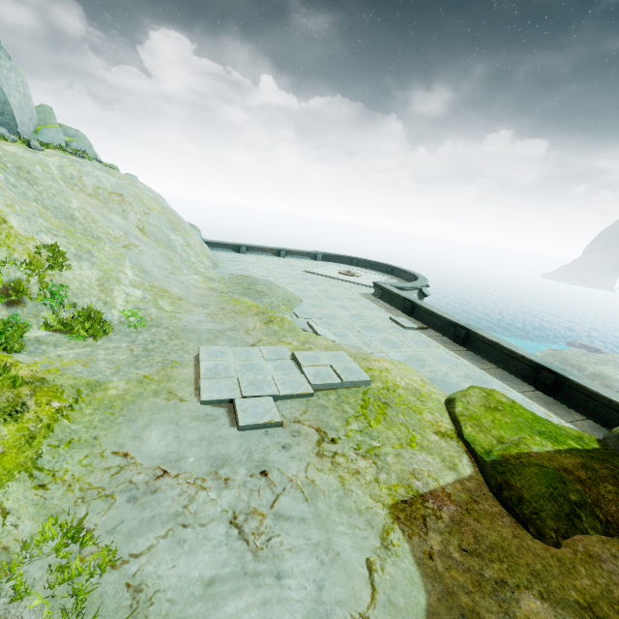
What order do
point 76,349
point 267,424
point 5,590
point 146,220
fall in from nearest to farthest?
1. point 5,590
2. point 267,424
3. point 76,349
4. point 146,220

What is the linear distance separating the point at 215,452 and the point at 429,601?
3.44 metres

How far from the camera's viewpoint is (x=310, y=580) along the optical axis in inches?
137

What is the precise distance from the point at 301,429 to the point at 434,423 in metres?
2.96

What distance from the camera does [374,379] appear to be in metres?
8.09

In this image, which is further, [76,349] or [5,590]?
[76,349]

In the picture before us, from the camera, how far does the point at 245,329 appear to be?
10.1 metres

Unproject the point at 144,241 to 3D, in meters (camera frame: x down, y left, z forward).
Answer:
(-3.16, 7.64, 14.34)

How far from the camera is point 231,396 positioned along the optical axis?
6.32 metres

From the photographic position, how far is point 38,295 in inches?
310

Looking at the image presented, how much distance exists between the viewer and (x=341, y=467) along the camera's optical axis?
512cm

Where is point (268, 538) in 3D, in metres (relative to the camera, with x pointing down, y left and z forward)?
(2.85, 0.51, 3.86)

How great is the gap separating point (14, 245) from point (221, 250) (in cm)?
1955

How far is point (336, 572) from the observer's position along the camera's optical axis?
11.8ft

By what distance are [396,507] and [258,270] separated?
19060 millimetres

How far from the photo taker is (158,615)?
10.2 feet

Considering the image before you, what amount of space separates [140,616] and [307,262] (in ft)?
87.0

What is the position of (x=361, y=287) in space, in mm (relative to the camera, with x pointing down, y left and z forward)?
(-1519, -3613, 21609)

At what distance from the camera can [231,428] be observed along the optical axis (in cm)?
563

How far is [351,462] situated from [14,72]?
90.9 ft

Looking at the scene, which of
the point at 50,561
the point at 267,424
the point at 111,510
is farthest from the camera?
the point at 267,424

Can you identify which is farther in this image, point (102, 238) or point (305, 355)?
point (102, 238)

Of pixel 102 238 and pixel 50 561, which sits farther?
pixel 102 238
